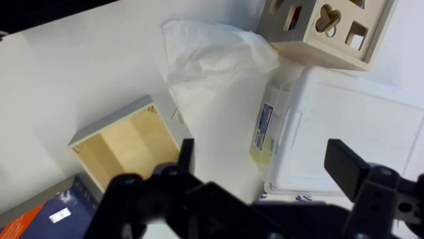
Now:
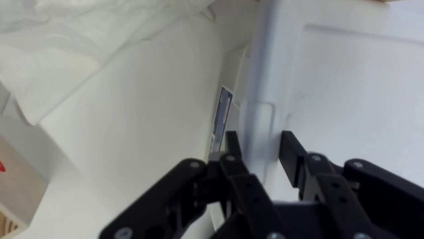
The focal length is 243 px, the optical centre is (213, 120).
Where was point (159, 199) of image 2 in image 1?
on the gripper
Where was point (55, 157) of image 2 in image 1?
hidden
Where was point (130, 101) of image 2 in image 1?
[227, 112]
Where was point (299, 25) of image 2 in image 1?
[317, 82]
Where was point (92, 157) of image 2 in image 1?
[206, 141]
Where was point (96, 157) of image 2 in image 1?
[208, 141]
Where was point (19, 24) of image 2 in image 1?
[191, 77]
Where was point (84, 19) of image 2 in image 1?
[219, 75]
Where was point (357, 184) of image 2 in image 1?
on the gripper
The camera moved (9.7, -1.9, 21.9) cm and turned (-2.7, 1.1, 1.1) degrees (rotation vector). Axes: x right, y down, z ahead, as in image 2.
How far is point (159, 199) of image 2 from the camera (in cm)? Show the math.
Same point in image 1: it moves with the camera, so can't triangulate
Estimated depth ~ 9.4 cm
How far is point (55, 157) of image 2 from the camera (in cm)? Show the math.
Same point in image 1: hidden, so can't triangulate
Estimated depth ~ 22.8 cm
